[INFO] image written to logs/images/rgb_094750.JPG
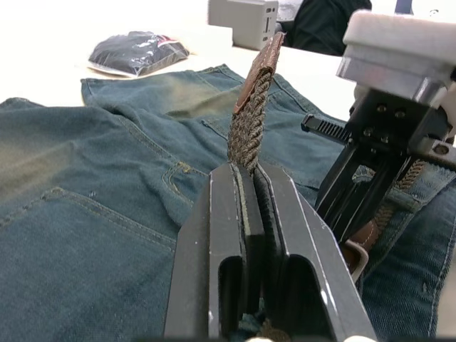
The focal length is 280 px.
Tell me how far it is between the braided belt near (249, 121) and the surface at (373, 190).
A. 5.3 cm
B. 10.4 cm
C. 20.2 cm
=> B
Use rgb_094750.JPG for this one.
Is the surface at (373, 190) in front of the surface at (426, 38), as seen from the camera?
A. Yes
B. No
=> B
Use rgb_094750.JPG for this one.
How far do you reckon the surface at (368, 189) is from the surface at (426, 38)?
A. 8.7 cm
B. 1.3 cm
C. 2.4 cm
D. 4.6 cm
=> A
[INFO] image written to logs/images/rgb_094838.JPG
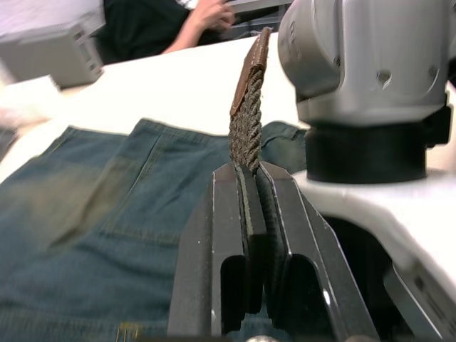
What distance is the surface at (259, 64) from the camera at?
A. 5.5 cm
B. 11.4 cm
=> B
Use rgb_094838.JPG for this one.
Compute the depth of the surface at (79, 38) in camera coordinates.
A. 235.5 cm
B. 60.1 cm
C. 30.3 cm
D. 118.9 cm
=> B
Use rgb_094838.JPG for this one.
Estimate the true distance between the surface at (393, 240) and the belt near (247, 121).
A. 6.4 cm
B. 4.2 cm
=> A
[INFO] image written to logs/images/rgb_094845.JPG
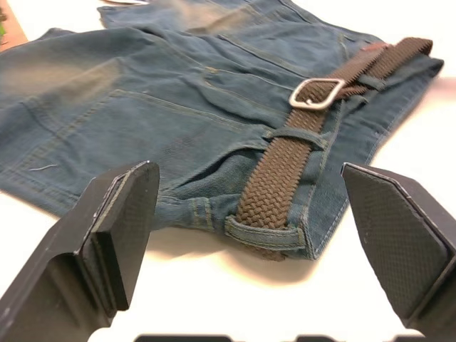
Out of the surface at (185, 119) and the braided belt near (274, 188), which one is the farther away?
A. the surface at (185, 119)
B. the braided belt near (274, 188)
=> A
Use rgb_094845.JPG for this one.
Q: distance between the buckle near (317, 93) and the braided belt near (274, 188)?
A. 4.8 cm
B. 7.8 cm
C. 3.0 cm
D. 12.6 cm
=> D
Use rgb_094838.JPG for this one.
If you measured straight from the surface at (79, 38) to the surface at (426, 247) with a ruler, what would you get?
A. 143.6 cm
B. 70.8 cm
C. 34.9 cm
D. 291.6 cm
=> B
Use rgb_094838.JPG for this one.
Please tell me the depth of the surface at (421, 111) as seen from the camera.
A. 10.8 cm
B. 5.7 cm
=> A
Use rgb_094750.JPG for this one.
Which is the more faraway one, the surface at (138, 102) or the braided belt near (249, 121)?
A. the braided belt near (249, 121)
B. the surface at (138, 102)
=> B
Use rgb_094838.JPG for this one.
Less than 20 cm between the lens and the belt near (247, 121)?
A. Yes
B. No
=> A
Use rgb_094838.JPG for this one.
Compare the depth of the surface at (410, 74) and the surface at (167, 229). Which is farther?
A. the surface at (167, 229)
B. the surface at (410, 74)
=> A
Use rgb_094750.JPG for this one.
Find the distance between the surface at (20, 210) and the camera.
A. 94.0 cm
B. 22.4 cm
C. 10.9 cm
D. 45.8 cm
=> B
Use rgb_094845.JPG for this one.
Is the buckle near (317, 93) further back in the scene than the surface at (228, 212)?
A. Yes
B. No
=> A
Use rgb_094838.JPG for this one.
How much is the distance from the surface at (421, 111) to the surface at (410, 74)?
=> 1.5 cm
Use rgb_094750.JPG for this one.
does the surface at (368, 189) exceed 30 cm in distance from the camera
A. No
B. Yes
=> A
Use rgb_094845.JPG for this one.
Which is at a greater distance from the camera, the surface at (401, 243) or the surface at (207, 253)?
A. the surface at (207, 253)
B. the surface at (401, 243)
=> A
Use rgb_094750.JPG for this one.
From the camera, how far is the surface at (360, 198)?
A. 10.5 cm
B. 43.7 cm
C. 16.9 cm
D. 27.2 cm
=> C
